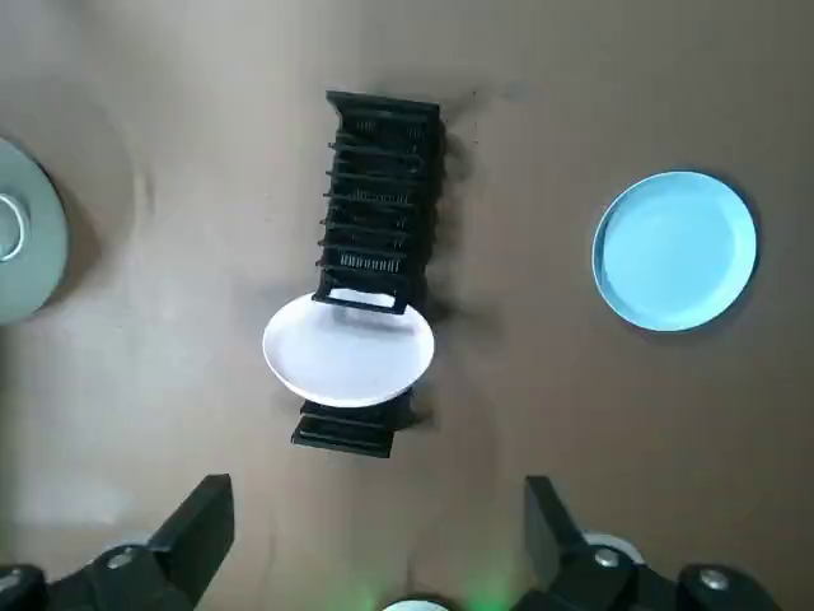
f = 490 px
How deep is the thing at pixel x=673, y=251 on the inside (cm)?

1cm

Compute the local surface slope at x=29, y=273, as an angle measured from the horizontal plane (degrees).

88 deg

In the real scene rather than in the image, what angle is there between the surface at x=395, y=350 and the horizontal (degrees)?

66 deg

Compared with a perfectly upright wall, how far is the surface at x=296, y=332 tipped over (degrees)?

27 deg

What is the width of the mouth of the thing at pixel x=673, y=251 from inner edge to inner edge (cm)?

17cm

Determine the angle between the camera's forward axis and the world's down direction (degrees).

11 deg

